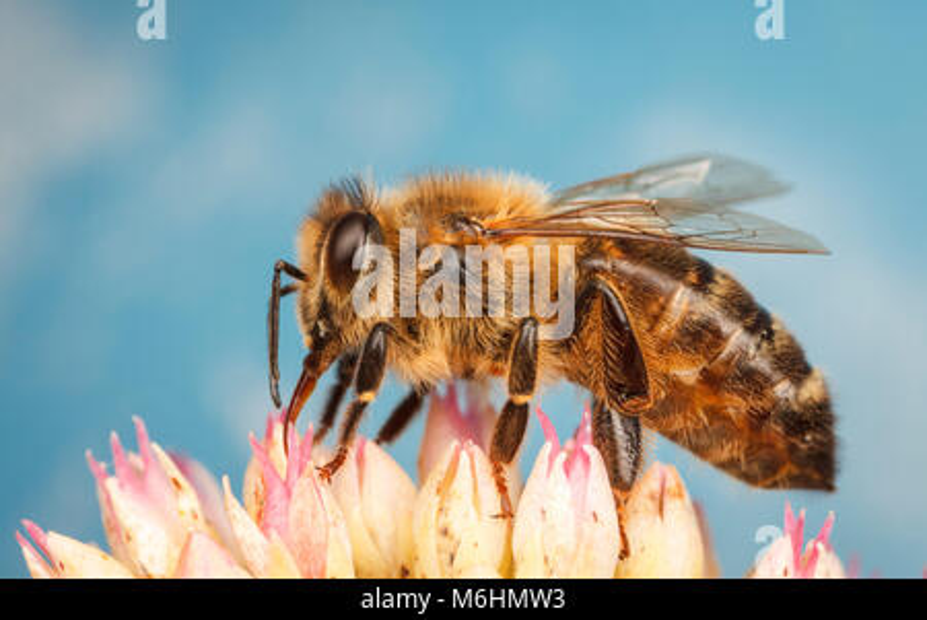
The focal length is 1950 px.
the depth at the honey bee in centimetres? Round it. 4cm
